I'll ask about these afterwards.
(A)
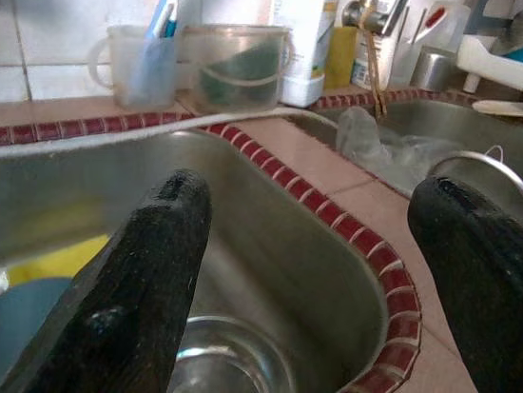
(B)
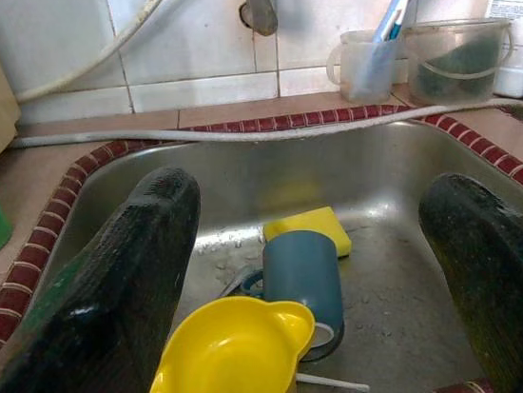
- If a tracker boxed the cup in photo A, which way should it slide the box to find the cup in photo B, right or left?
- right
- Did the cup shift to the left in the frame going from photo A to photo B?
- no
